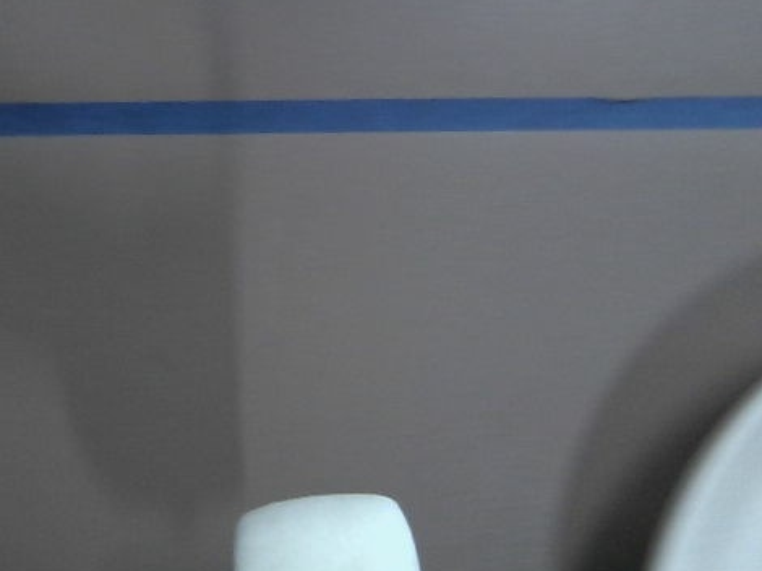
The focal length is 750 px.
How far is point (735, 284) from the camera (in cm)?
23.1
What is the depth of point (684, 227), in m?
0.231
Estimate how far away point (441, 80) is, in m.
0.226
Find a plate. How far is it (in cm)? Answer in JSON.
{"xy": [744, 515], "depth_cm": 21.9}
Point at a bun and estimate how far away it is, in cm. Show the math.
Position in the image: (329, 549)
Endpoints: (234, 549), (415, 549)
Apparent span = 415 − 234 = 181 px
Physical span ≈ 3.3 cm
Distance = focal length × physical span ÷ apparent span = 750 × 3.3 ÷ 181 = 13.7 cm
